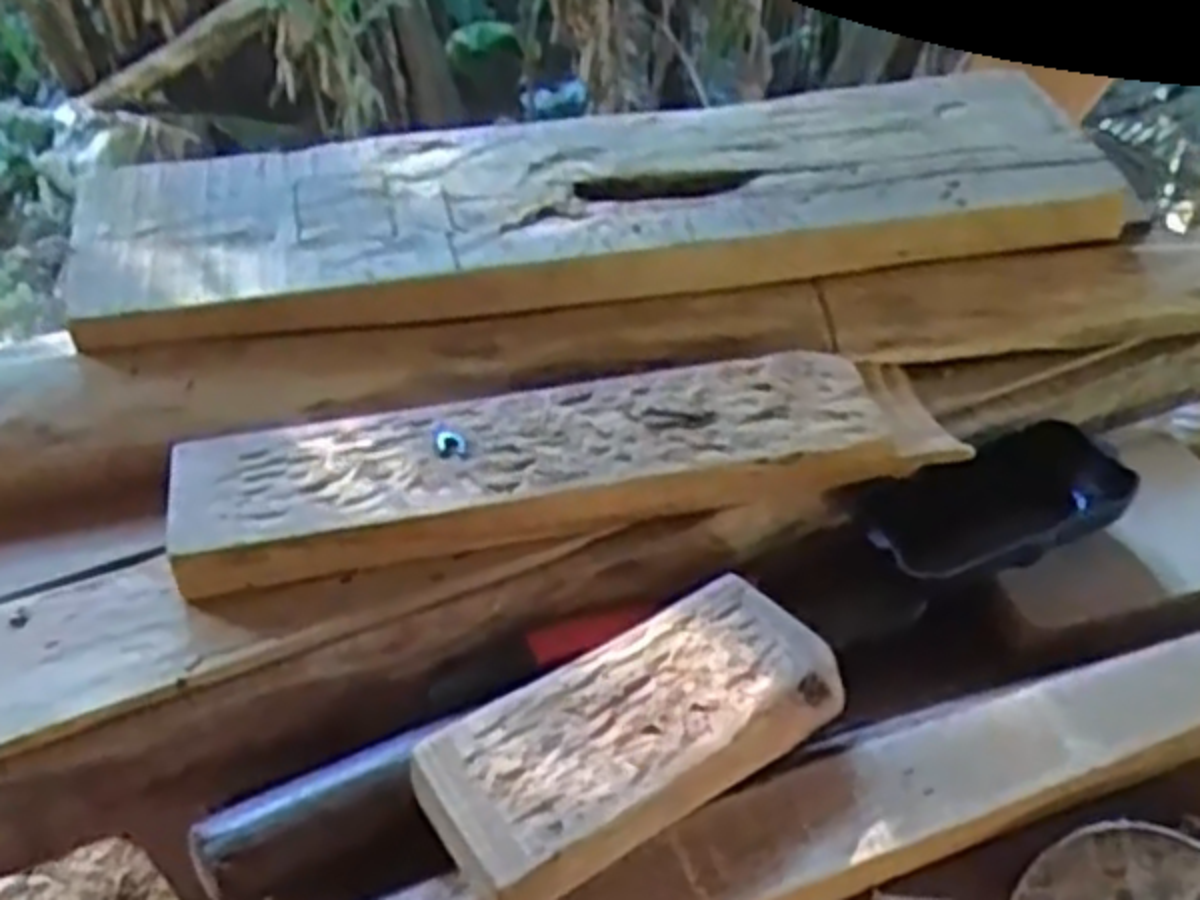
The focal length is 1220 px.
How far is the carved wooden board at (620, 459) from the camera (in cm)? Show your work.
Opposite edges: (168, 526), (918, 398)
True size ~ 29.5 cm
Apparent size = sqrt((918 - 168)**2 + (526 - 398)**2) = 761 px
Depth = focal length * true size / apparent size = 1220 * 29.5 / 761 = 47.3 cm
